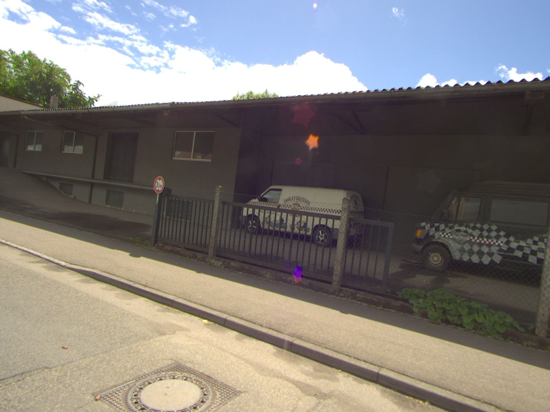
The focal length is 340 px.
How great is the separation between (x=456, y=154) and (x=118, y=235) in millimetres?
10885

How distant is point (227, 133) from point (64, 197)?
1217 centimetres

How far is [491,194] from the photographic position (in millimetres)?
8097

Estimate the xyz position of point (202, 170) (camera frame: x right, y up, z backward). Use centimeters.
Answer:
(-312, 150, -1500)

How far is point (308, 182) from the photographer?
13.9m

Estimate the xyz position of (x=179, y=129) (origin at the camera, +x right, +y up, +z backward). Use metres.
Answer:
(-4.36, 3.40, -15.99)

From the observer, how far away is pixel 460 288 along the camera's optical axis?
6.85 m

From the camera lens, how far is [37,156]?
77.2ft

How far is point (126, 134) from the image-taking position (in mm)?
18619

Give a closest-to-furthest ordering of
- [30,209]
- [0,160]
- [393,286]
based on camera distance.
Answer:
[393,286] → [30,209] → [0,160]

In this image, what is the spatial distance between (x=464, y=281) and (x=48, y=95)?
45.2 m

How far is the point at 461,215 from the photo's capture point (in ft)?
27.6

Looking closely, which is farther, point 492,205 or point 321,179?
point 321,179

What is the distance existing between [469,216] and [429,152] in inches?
142

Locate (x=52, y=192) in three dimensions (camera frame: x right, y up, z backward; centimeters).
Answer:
(-1318, 77, -2092)

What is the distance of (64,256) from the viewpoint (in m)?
7.20

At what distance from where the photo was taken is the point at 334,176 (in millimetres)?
13237

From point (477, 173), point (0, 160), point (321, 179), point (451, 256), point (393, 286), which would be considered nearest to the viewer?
point (393, 286)

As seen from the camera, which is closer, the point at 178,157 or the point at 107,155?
the point at 178,157

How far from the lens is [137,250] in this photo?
8415mm

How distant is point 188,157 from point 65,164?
1057 cm

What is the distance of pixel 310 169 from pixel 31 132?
21.3 metres

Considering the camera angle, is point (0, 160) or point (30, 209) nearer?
point (30, 209)
